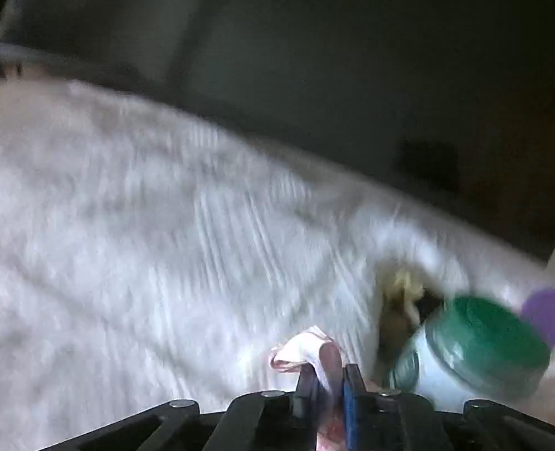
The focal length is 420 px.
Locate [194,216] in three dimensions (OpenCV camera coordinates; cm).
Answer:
(-5.9, -0.7, 29.0)

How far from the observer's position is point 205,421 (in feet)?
0.28

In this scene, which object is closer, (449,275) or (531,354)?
(531,354)

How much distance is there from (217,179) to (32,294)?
17.3cm

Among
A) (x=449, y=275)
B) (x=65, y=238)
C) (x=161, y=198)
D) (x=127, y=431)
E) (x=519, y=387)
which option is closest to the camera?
(x=127, y=431)

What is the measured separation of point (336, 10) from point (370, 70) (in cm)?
6.1

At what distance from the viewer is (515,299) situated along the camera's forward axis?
35.8 centimetres

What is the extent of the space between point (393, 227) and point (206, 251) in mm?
204

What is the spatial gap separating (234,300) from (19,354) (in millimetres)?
128

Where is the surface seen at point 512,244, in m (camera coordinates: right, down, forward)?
(0.199, 0.012, 0.314)

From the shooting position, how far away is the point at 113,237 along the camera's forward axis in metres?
0.25

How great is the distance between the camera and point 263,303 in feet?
0.80

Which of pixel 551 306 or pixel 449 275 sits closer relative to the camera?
pixel 551 306

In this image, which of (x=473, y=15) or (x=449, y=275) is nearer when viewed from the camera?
(x=473, y=15)

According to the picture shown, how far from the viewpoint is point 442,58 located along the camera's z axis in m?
0.30

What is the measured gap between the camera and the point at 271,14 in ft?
1.08

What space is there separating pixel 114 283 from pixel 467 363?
0.634 feet

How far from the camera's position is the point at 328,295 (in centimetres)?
24.9

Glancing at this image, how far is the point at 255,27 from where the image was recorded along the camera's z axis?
337mm

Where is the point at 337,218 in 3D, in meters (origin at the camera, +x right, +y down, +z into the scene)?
(0.055, -0.007, 0.376)

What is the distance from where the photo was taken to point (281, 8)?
32.7cm

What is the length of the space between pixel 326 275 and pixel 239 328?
0.07m

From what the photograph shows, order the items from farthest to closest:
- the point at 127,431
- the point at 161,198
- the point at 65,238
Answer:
1. the point at 161,198
2. the point at 65,238
3. the point at 127,431
